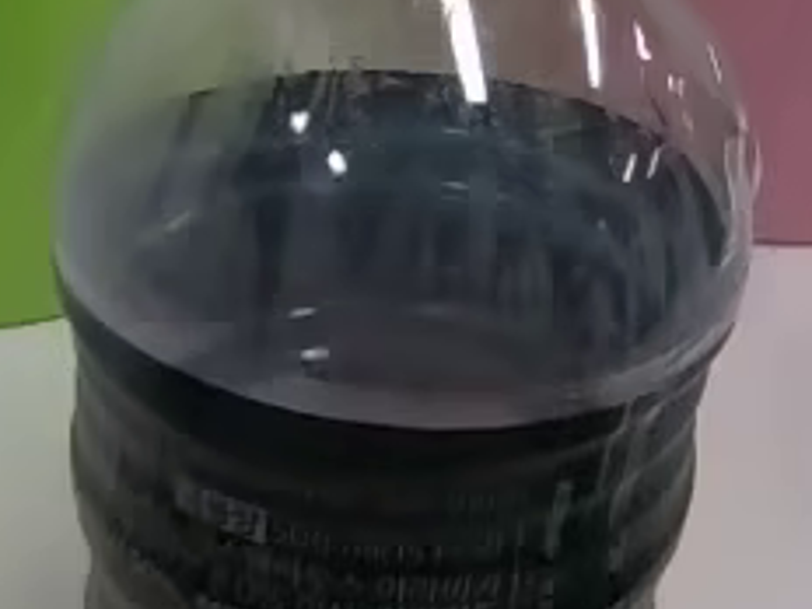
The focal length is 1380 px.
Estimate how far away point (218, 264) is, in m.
0.115
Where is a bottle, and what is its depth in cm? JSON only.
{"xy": [397, 278], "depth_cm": 11.1}
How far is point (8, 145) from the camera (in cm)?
30.3
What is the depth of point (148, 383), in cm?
12.2
